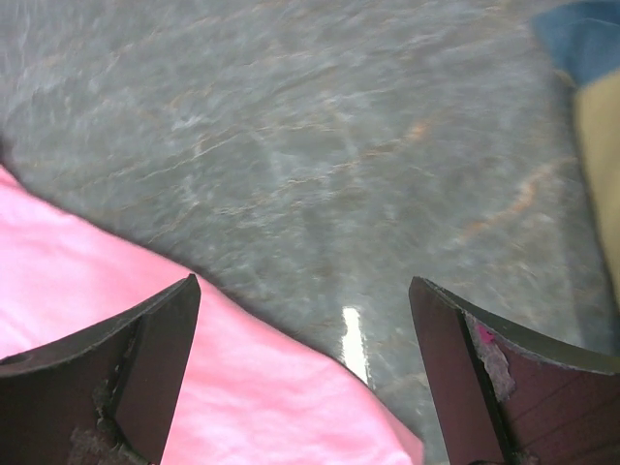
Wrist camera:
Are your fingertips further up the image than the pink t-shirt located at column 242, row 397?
yes

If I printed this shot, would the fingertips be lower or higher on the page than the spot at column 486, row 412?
higher

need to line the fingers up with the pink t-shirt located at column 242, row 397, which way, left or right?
left

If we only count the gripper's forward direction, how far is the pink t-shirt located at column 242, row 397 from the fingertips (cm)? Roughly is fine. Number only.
1

